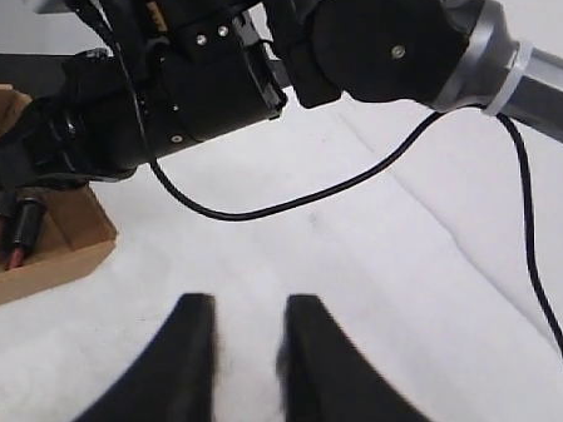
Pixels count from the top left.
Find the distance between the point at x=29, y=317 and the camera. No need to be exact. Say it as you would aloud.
thirty-nine centimetres
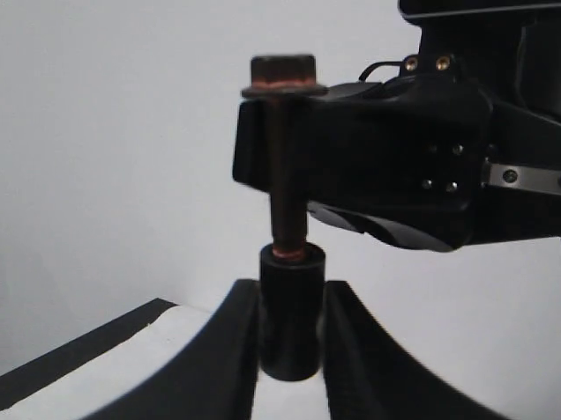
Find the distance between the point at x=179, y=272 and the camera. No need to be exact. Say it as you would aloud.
eighty-two centimetres
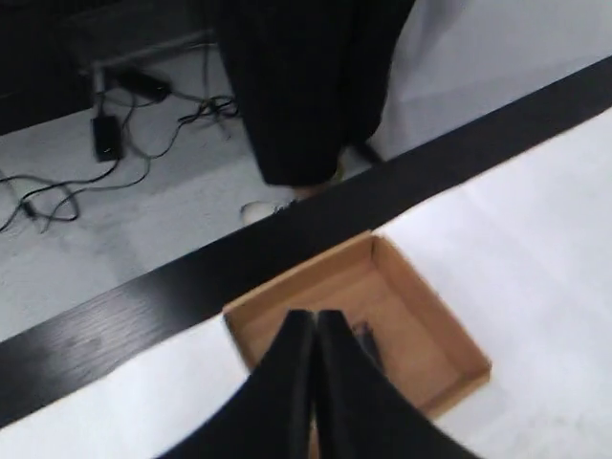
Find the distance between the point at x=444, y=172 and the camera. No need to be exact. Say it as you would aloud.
forty-eight centimetres
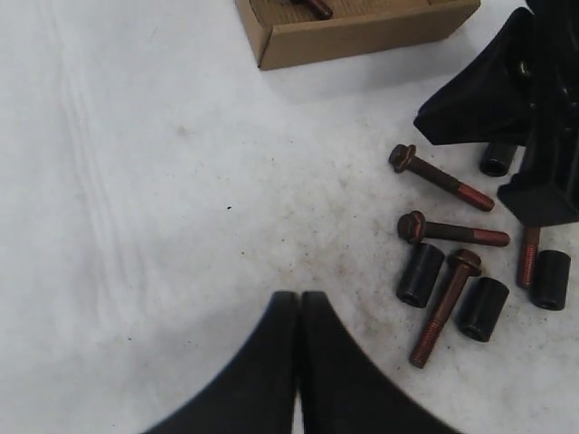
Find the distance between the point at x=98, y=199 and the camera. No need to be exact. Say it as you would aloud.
twenty-four centimetres
